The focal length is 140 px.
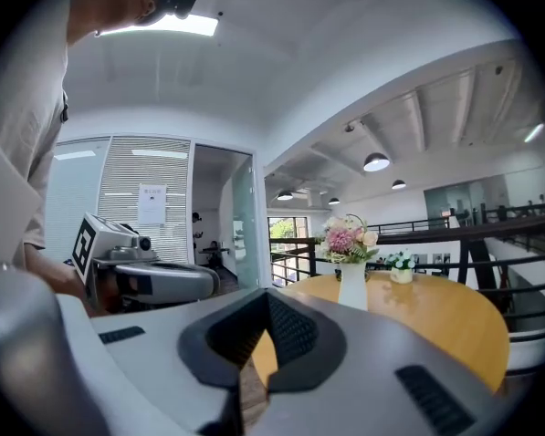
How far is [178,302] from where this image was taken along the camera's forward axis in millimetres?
101

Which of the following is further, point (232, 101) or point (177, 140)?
point (232, 101)

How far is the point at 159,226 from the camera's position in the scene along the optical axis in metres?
1.23

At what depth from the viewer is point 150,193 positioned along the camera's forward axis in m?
1.20

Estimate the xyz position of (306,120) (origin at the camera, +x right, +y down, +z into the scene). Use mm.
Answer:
(394, -1120, 1390)

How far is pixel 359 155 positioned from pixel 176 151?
17.100ft

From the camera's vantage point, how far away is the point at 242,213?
2.28m

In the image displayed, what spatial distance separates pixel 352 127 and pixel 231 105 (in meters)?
2.19

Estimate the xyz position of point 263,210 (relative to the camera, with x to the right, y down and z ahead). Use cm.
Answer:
(-13.1, -11.3, 197.6)

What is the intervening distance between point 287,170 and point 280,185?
2.190ft

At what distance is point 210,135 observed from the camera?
5.508 ft

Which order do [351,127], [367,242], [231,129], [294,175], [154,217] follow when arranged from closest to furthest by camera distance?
[367,242] → [154,217] → [231,129] → [351,127] → [294,175]

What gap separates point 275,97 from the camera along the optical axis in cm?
193.4

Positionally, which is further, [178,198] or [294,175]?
[294,175]

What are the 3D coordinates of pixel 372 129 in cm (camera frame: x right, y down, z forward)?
(272.8, -244.6, 295.9)

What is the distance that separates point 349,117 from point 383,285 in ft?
4.67

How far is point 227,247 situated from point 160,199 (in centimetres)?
231.6

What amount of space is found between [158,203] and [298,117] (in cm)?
194.4

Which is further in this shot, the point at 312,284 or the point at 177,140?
the point at 177,140

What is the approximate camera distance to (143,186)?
3.827 ft

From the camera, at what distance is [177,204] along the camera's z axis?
4.471 feet

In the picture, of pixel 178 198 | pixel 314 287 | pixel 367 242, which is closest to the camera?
pixel 367 242

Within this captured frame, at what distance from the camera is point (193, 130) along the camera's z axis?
1.56 m
